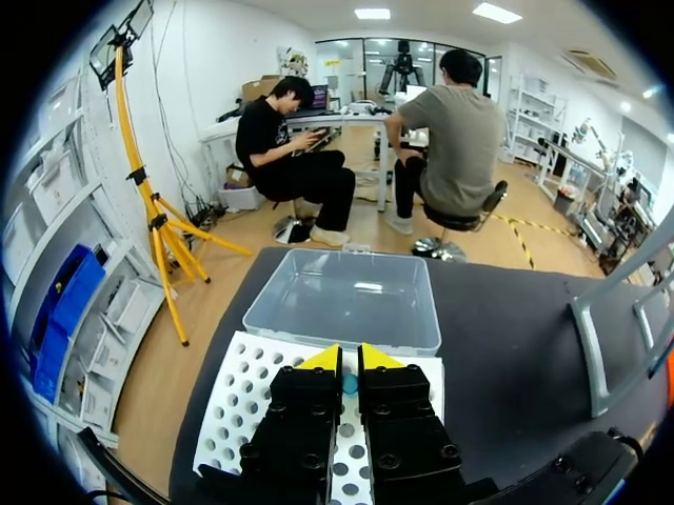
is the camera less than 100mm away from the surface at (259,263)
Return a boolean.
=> False
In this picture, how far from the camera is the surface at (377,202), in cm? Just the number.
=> 180.9
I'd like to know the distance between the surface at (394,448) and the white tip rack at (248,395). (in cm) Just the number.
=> 8.6
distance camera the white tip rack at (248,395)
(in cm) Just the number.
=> 9.8
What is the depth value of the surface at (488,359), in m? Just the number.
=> 0.165
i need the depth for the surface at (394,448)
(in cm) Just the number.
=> 5.0
